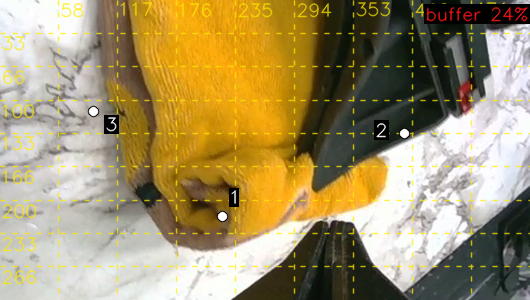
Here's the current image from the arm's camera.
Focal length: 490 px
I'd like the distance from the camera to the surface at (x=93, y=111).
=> ~207 mm
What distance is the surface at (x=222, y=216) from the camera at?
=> ~202 mm
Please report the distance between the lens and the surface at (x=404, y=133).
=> ~249 mm
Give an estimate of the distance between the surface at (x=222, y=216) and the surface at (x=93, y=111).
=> ~65 mm
